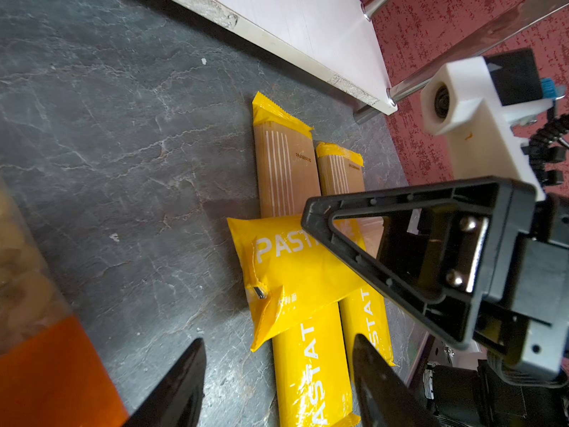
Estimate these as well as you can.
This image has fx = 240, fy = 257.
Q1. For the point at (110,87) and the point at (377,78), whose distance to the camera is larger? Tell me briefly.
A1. The point at (377,78) lies farther out.

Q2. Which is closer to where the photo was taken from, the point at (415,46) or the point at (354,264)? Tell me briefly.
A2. The point at (354,264), by the look of it.

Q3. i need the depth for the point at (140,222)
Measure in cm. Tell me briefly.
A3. I'd say 16.5 cm.

